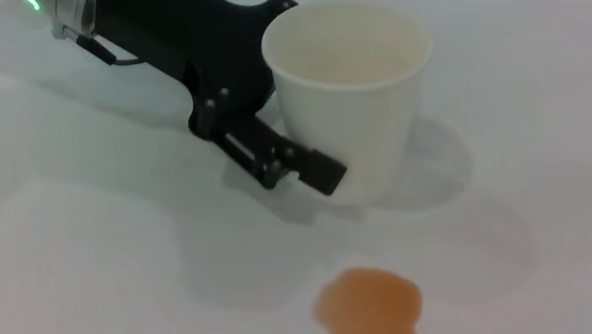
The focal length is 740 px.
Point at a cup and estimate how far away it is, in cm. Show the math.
Pixel: (346, 63)
Opposite edges: (275, 85), (412, 118)
Apparent span = √((412 - 275)² + (118 - 85)²) = 141 px
Actual span ≈ 6.6 cm
Distance = focal length · actual span / apparent span = 740 · 6.6 / 141 = 34.6 cm
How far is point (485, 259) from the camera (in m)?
0.348
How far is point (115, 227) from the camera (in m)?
0.383
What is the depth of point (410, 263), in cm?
35.0
